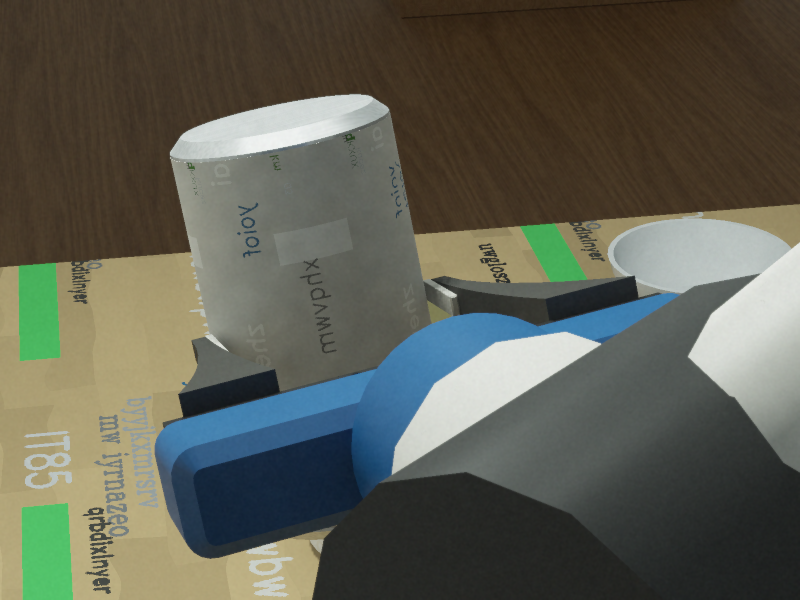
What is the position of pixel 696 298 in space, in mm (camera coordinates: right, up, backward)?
(56, 0, -401)

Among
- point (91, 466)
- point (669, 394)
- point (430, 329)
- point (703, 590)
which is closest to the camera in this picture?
point (703, 590)

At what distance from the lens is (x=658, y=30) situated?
352.4cm

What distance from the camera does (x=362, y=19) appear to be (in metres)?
3.597

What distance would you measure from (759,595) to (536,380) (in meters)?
0.090

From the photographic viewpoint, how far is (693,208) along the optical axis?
283.9 centimetres

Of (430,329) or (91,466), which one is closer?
(430,329)

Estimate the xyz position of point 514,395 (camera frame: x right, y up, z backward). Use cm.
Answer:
(2.2, -1.8, -40.6)

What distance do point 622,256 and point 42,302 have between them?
0.317m

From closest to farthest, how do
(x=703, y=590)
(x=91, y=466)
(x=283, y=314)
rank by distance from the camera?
(x=703, y=590), (x=283, y=314), (x=91, y=466)

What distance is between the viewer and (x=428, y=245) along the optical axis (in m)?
1.226

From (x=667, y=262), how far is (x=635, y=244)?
2.2 cm

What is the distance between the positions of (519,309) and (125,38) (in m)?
3.034

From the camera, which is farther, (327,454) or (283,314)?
(283,314)

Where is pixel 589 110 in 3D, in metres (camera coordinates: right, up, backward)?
(0.284, 0.284, -3.184)

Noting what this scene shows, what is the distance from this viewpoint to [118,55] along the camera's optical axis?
3.443 m

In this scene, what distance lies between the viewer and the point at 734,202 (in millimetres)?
2856

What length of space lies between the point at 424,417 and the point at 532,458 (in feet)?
0.312

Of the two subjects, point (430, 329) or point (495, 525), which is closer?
point (495, 525)

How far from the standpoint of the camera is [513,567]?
1.092 feet

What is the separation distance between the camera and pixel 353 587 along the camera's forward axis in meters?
0.359

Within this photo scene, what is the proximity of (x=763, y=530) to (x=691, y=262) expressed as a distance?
2.768 feet

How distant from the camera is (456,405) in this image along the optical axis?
16.48 inches
